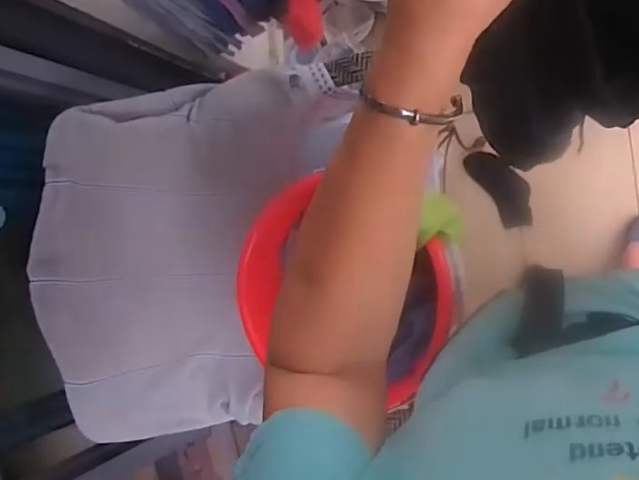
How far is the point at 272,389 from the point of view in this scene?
1.056ft

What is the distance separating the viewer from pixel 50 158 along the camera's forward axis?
84.2 cm

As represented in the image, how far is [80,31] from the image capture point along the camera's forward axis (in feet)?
3.535

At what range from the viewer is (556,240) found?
1.328m

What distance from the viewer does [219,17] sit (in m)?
1.085

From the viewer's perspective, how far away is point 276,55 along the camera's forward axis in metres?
1.582

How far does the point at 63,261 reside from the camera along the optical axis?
86.9cm

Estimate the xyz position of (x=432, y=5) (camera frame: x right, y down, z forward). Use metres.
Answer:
(0.039, -0.092, 0.206)

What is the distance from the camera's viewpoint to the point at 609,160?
4.170 feet

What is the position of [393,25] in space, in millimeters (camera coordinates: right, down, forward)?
(26, -88, 221)

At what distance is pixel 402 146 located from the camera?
247mm
